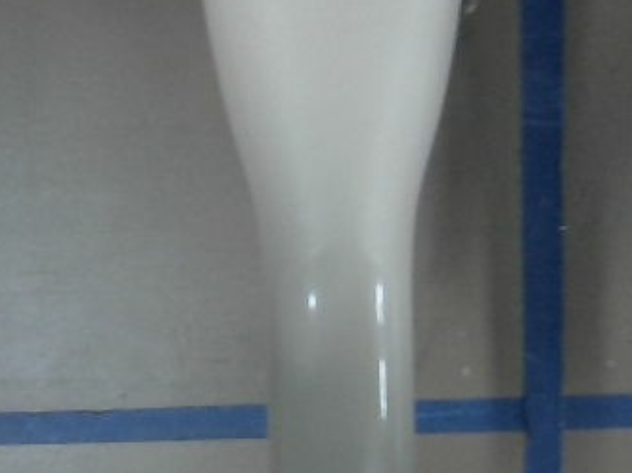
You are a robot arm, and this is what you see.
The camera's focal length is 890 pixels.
Query: From the camera, how far is the spot at 246,305? In cm, please. No need to be exact. Reply in plain English.
Result: 23 centimeters or so.
Query: Estimate the true distance between the spot at 246,305 and the spot at 611,67. In cm, please. No need to be exact. Reply in plain English.
Result: I get 11 centimeters.
Query: Check whether the distance from the camera to the spot at 449,146 is below 9.3 centimeters.
Result: no
Query: For this image, is the spot at 219,450 less than 10 centimeters away from the camera?
Result: no
Query: How far into the scene is the spot at 150,48, counting from the camera? In cm, please. No need to be exact. Reply in plain English.
Result: Somewhere near 21 centimeters.
